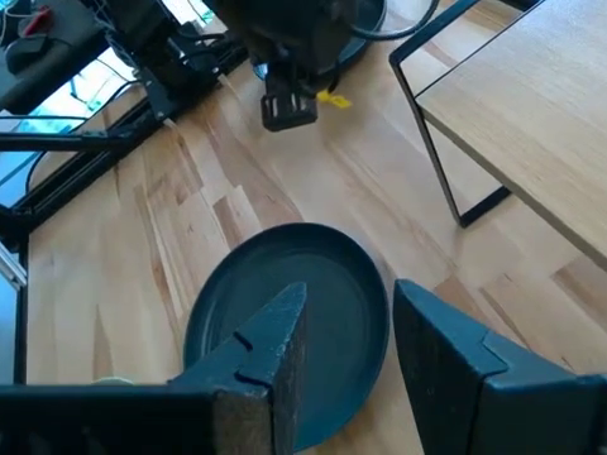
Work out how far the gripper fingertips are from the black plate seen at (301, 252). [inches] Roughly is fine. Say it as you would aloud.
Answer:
Twelve inches.
